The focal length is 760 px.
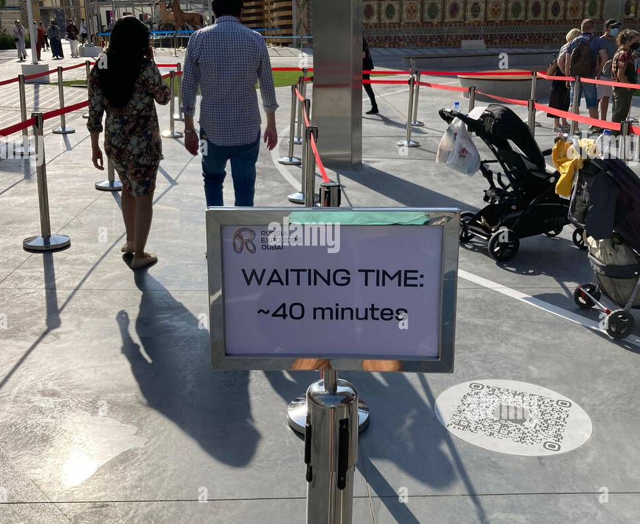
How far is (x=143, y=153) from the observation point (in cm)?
581

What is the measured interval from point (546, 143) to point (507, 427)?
915 cm

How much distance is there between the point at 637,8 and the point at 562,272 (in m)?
33.7

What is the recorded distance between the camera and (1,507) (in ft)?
10.3

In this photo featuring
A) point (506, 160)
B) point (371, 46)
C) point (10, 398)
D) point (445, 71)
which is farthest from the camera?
point (371, 46)

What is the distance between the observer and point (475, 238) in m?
7.12

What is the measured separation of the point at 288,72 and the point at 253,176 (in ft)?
62.4

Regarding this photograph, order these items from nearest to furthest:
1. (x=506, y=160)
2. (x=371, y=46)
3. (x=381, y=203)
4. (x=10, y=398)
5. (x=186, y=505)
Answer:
1. (x=186, y=505)
2. (x=10, y=398)
3. (x=506, y=160)
4. (x=381, y=203)
5. (x=371, y=46)

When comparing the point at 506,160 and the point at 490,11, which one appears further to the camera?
the point at 490,11

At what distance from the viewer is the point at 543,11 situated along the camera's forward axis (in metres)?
33.9

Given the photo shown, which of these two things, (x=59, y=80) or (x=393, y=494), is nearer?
(x=393, y=494)

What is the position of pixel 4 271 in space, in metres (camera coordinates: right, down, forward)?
(-2.55, 0.08, 6.11)

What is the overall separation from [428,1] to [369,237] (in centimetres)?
3323

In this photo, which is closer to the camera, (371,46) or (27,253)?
(27,253)

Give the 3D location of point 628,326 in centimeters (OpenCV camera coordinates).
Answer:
(192, 40, 480)

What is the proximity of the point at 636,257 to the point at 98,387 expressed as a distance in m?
3.43

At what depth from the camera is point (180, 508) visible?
3.13 meters

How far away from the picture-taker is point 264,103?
6.05 meters

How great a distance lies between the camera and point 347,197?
8364 millimetres

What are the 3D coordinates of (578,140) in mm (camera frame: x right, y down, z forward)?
(1790, -841, 5318)

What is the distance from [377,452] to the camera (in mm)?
3571

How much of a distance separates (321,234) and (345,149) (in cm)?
821

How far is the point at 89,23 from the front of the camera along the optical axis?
123 feet
